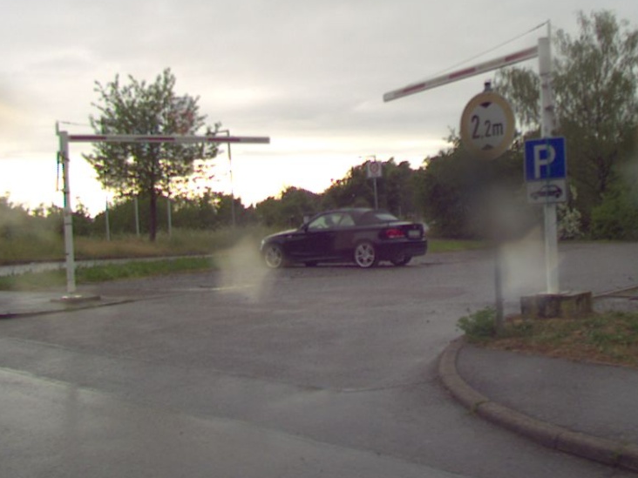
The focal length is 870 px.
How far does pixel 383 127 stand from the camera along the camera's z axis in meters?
31.6

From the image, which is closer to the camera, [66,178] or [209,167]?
[66,178]

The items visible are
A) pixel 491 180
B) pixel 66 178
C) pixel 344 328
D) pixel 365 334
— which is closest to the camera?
pixel 365 334

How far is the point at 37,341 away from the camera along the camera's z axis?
9924 mm

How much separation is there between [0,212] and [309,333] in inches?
3032

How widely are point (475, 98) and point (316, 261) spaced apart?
1320cm

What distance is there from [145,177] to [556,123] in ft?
93.4

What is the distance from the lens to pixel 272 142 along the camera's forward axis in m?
13.5

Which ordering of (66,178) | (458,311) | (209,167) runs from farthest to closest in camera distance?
(209,167), (66,178), (458,311)

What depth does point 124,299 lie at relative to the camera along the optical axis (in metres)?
13.4

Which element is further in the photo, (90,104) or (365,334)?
(90,104)

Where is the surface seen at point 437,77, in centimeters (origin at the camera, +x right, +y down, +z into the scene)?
(132, -174, 956)

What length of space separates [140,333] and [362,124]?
2275 centimetres

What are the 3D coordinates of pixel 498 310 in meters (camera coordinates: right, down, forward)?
(1.94, 0.75, 9.43)

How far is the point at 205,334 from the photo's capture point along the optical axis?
30.8 feet

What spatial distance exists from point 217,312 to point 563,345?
4.81 meters

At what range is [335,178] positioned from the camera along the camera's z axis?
75916 mm

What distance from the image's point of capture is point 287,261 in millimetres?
21271

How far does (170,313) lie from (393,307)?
2.89 metres

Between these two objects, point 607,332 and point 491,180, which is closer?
point 607,332

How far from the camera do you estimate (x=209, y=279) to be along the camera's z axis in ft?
57.6

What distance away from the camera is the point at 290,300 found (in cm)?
1194

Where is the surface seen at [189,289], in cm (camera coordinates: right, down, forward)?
(-224, 84, 1507)
